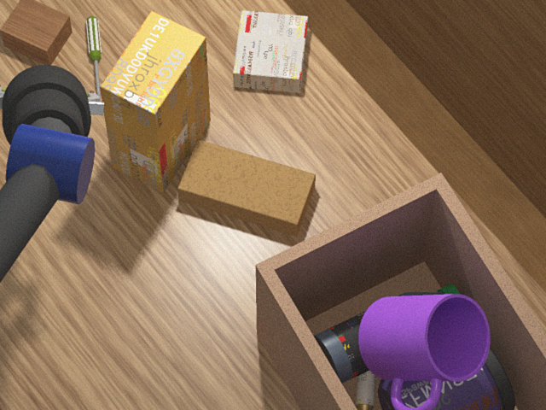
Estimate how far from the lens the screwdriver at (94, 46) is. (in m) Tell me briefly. That's 2.15 metres.
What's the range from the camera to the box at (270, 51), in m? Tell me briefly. Close to 2.13 metres.
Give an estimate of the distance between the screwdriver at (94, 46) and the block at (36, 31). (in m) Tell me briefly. About 0.06 metres, straight-line.
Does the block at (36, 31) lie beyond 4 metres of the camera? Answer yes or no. no
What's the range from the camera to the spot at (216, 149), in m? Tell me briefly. It's roughly 2.08 metres from the lens.
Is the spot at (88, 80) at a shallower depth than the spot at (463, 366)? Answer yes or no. no
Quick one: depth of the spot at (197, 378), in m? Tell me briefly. Estimated at 2.00 metres.
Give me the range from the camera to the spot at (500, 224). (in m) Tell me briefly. The camera is 2.85 metres from the spot at (500, 224).
